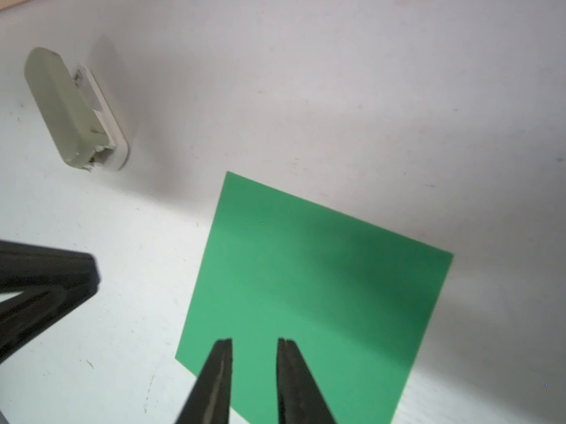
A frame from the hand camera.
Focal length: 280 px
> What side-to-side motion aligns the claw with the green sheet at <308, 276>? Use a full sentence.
In the left-right direction, the green sheet at <308, 276> is displaced from the claw by 3 centimeters right.
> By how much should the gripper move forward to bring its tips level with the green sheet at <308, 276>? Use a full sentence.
Along the gripper's pointing direction, the green sheet at <308, 276> lies ahead of the fingertips by 5 centimeters.
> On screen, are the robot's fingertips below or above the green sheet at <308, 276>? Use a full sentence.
In the shot, the robot's fingertips are below the green sheet at <308, 276>.
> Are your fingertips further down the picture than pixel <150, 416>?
No.
